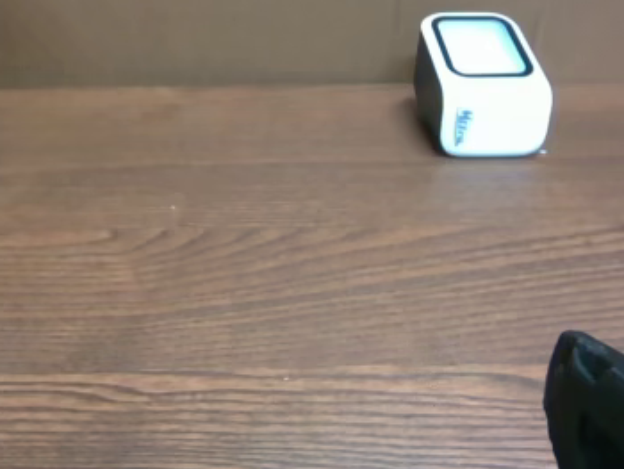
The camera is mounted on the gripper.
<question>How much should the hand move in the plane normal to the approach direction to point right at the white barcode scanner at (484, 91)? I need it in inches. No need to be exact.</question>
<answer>8 inches right, 3 inches down</answer>
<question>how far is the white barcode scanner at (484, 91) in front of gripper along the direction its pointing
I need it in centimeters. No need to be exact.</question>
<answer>37 centimeters</answer>
